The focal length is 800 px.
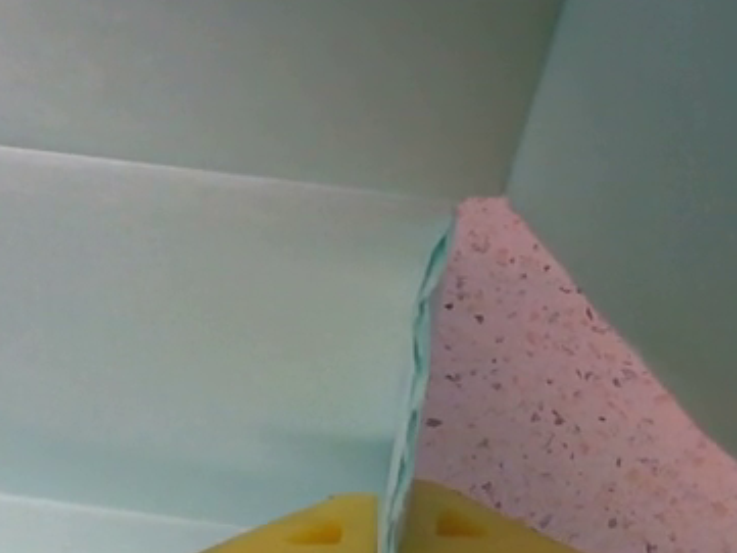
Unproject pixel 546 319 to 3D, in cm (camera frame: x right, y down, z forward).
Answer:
(4.7, 1.1, 21.1)

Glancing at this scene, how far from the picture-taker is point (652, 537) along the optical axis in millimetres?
185

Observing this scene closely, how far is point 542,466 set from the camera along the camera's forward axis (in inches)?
7.58

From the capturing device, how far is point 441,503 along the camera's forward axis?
0.269 feet

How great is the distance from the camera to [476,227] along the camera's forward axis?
225mm

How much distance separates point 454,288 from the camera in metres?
0.215

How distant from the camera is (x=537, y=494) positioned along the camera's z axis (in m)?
0.189

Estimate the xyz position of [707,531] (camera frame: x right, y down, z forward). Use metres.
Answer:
(0.078, 0.059, 0.186)

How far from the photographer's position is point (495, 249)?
222mm

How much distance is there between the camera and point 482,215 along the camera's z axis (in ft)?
0.745

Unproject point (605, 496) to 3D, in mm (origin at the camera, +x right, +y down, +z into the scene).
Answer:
(55, 52, 189)

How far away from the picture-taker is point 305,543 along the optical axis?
0.077 m

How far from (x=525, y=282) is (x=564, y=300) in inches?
0.45
